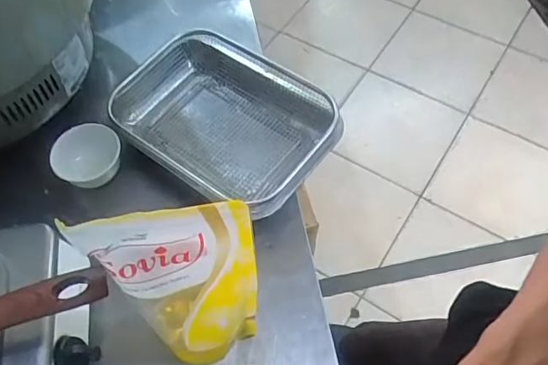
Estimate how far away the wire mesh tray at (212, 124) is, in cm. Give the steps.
Endpoints: (147, 59), (309, 174)
Physical size ≈ 28.1 cm
Apparent size = sqrt((309 - 147)^2 + (174 - 59)^2) = 199 px
Focal length ≈ 500 px
Depth = focal length * physical size / apparent size = 500 * 28.1 / 199 = 70.6 cm
